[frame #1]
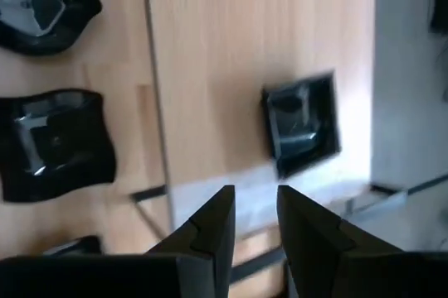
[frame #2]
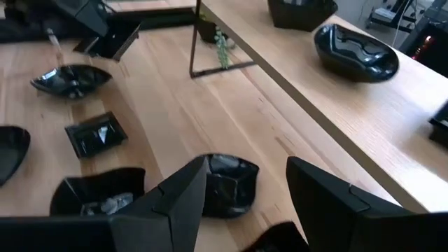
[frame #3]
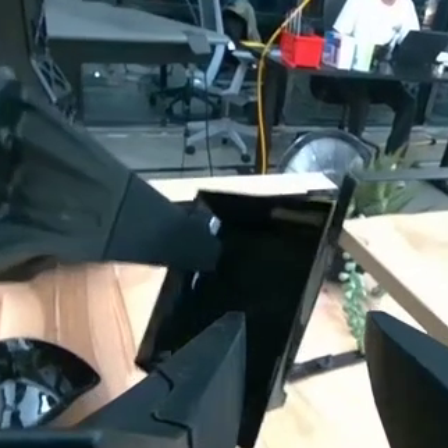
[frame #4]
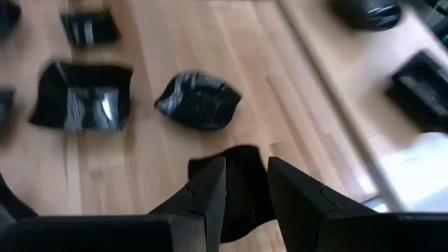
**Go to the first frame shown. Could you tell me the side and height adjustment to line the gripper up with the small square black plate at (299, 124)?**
Right 3.4 centimetres / up 0.7 centimetres.

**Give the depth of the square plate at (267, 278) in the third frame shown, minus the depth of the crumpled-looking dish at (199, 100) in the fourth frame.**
-15.0 centimetres.

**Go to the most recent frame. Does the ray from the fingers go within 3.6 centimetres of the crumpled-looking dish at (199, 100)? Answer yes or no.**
No.

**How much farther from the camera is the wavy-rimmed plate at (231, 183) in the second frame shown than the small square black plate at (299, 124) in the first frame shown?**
8.8 centimetres.

